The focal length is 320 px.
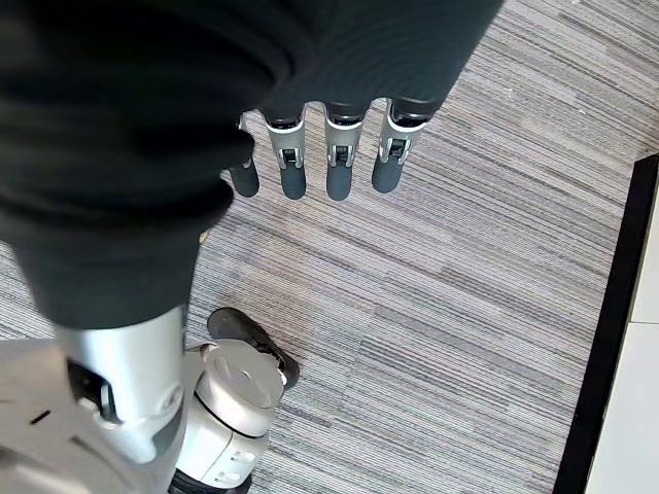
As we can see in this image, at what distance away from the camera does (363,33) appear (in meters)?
0.061

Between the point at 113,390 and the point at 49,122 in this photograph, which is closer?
the point at 49,122

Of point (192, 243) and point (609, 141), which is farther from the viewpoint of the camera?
point (609, 141)

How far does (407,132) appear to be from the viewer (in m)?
0.124

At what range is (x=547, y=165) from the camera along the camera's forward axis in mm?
624

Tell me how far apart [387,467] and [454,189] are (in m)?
0.506

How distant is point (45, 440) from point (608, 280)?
82.0cm

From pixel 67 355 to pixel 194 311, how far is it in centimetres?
48.8

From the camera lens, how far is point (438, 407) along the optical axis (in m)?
0.570

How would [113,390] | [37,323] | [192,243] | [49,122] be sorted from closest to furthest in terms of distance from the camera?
1. [49,122]
2. [192,243]
3. [113,390]
4. [37,323]

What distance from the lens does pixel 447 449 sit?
1.857 ft

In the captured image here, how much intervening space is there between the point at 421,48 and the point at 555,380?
28.17 inches

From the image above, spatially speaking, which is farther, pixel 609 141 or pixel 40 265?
pixel 609 141

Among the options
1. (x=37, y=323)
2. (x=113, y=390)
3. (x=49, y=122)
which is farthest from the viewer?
(x=37, y=323)

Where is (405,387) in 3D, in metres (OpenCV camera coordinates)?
(0.159, 0.218, 0.568)

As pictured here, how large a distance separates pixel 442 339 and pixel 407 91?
56.2 centimetres

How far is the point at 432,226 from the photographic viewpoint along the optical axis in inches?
23.40

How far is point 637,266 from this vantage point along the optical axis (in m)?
0.610

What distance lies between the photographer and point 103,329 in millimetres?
73

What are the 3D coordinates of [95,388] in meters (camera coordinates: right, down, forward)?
(-0.063, 0.036, 0.094)

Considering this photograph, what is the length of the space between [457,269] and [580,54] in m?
0.523

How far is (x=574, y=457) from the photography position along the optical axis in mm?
573

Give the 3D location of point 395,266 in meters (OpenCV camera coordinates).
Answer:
(0.147, 0.006, 0.583)
